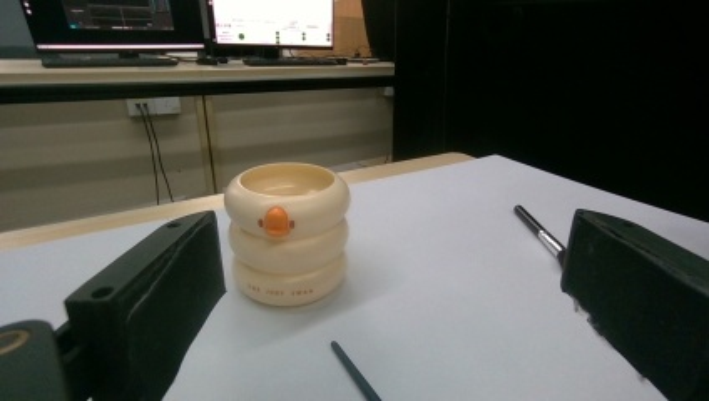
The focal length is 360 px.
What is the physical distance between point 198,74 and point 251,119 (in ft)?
0.91

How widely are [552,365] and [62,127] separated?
4.768 feet

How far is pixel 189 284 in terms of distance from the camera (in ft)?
0.25

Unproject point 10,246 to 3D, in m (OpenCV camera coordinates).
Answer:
(-0.399, 0.053, 0.418)

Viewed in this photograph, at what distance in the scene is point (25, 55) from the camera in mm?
1610

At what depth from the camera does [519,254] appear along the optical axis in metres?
0.39

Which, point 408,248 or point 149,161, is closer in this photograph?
point 408,248

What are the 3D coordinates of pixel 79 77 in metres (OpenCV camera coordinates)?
(-0.775, -0.348, 1.013)

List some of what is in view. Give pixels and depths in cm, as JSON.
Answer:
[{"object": "cup", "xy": [286, 234], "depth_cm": 26.6}]

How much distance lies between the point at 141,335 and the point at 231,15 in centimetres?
186.2

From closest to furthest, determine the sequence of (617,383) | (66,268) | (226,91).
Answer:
(617,383) → (66,268) → (226,91)

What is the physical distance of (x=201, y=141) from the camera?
4.762 ft

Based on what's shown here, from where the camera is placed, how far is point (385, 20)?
208.9 centimetres

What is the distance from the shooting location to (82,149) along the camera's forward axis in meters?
1.21

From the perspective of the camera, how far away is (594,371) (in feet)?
0.84

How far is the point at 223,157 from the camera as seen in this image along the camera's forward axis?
60.69 inches

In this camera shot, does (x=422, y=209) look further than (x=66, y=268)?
Yes

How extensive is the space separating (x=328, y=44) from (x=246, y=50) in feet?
1.40
